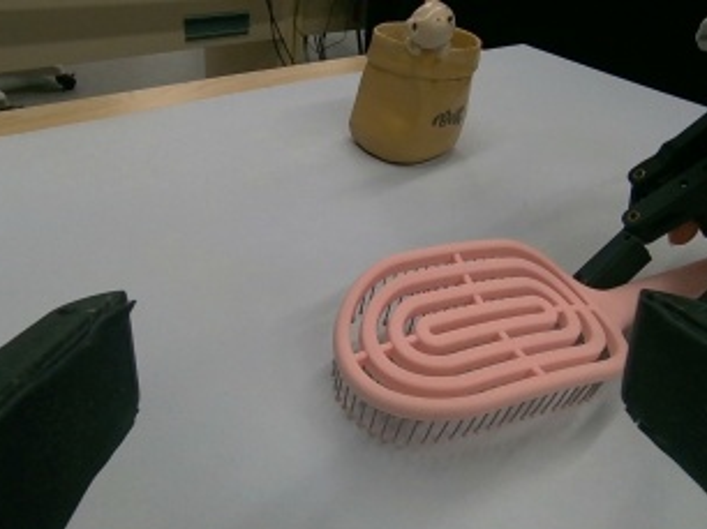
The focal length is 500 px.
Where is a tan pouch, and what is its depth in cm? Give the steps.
Pixel: (412, 95)
Edges: (395, 162), (425, 51)
Size in the image = √((425 − 395)² + (162 − 51)²) = 115 px
Actual size ≈ 7.3 cm
Depth = focal length × actual size ÷ size in the image = 500 × 7.3 ÷ 115 = 31.7 cm
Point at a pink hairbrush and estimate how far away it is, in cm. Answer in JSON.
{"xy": [479, 343], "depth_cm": 18.5}
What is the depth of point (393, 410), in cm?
16.5
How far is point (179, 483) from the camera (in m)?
0.162
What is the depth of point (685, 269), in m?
0.250
